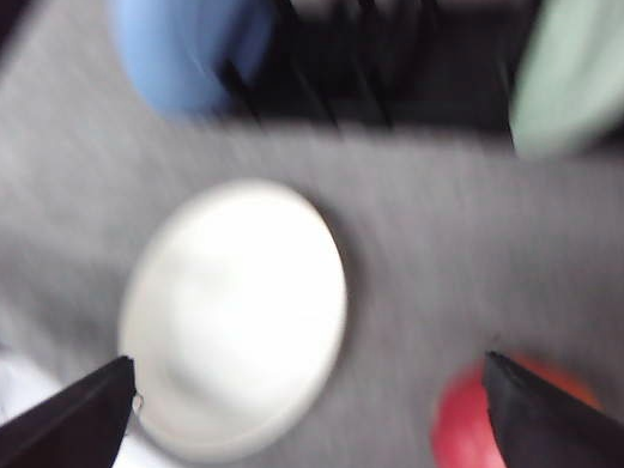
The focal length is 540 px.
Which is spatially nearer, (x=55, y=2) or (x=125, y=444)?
(x=125, y=444)

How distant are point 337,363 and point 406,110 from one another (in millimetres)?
188

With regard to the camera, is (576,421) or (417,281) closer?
(576,421)

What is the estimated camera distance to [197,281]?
443mm

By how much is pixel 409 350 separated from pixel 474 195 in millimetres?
109

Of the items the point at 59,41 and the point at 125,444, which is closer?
the point at 125,444

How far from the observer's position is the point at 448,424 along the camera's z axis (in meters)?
0.26

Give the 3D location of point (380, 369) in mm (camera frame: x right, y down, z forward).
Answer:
(44, 87, 346)

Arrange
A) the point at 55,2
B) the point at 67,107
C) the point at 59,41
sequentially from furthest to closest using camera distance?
the point at 55,2
the point at 59,41
the point at 67,107

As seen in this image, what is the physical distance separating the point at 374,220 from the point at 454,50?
0.14m

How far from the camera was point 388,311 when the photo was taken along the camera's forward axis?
35.7 cm

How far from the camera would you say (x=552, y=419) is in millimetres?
95

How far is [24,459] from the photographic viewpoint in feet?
0.27

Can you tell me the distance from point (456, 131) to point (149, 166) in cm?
31.5

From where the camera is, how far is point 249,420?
36.3cm

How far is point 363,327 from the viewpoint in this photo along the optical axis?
362 millimetres

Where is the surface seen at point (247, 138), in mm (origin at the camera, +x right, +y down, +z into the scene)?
(-58, -86, 488)

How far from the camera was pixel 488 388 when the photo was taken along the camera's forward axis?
0.12 meters

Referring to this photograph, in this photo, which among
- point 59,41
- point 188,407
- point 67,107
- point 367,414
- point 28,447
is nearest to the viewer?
point 28,447

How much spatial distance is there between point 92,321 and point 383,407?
0.979 feet

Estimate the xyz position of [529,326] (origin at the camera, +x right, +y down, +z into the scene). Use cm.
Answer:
(12.4, 5.3, 31.0)

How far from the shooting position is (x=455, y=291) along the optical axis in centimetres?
33.9

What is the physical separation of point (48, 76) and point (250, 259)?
0.48 m
